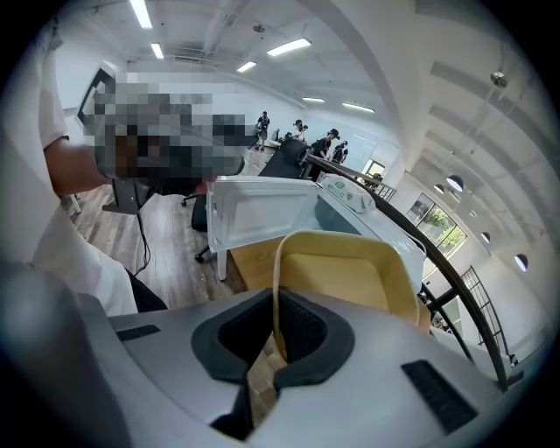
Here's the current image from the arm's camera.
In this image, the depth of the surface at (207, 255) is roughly 118.4 cm.
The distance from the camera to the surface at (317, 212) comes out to 56.9 cm.
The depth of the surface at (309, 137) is 490.7 cm.
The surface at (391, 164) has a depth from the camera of 352.3 cm.
